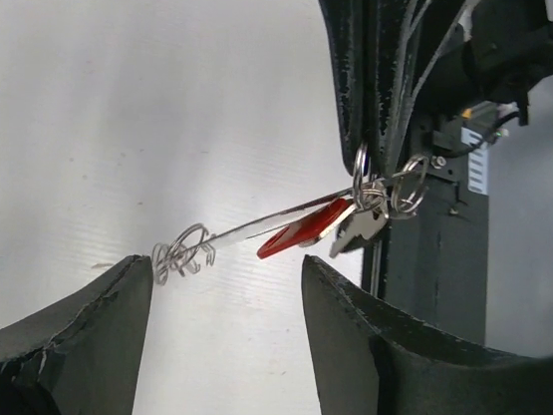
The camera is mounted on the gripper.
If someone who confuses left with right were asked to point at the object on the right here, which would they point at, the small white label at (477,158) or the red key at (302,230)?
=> the red key
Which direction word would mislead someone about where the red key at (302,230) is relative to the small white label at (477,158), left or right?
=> right
